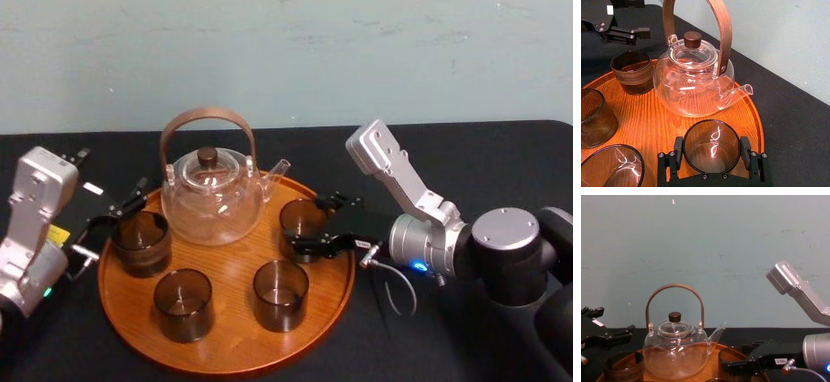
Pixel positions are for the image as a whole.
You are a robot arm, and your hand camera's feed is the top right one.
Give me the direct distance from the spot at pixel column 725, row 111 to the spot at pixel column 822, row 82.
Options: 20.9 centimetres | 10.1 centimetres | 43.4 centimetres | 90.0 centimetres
20.9 centimetres
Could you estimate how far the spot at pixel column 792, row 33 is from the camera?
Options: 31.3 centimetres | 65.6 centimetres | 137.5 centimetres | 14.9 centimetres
31.3 centimetres
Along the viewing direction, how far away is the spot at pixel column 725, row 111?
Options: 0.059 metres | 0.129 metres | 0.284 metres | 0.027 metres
0.284 metres
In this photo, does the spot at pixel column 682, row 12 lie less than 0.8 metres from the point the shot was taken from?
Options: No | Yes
Yes
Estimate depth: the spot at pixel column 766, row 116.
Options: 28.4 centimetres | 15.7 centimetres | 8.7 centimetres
28.4 centimetres
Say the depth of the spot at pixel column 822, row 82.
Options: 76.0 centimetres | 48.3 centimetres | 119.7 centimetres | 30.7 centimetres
30.7 centimetres
